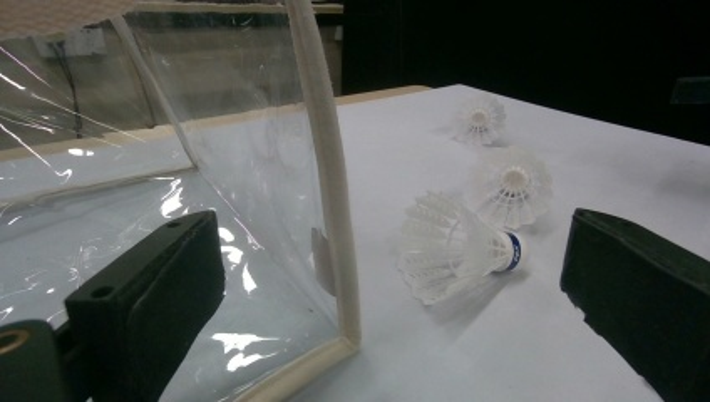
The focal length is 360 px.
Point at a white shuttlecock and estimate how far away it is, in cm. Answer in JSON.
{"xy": [444, 265], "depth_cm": 23.9}
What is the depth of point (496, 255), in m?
0.22
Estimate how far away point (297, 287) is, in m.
0.22
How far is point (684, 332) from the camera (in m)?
0.06
